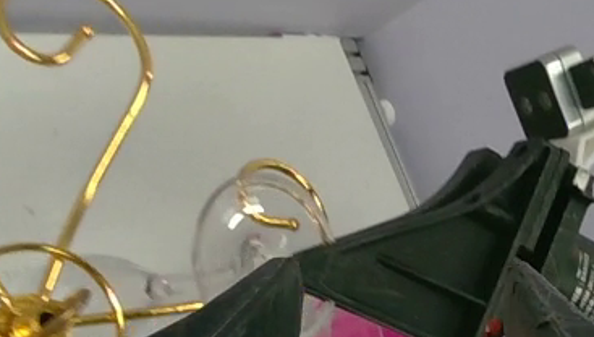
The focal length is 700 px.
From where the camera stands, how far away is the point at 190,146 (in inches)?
28.90

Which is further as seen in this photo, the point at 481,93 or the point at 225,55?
the point at 481,93

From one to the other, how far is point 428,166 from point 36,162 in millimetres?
553

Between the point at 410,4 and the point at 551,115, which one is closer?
the point at 551,115

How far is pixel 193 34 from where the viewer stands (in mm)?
812

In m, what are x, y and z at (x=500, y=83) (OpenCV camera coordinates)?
(0.273, -0.114, 0.909)

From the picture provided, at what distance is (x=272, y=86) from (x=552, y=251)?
594 millimetres

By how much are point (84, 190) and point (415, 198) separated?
0.523 metres

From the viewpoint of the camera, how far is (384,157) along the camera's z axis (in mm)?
940

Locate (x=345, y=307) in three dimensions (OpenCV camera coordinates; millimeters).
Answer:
(20, 56, 284)

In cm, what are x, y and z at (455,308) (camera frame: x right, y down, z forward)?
(6.7, 5.9, 28.7)

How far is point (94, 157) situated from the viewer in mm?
658

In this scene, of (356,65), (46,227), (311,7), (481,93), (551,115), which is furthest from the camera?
(356,65)

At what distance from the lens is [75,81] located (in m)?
0.677

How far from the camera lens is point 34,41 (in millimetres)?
671

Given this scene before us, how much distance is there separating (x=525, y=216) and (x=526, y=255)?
17 mm

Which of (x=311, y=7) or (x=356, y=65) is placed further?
(x=356, y=65)

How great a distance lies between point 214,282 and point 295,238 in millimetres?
46

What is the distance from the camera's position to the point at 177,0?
0.734 m

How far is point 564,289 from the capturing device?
0.292m

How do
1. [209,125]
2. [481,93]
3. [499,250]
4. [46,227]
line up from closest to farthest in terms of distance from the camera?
[499,250], [46,227], [209,125], [481,93]

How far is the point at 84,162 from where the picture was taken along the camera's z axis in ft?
2.132

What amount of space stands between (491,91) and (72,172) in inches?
21.29
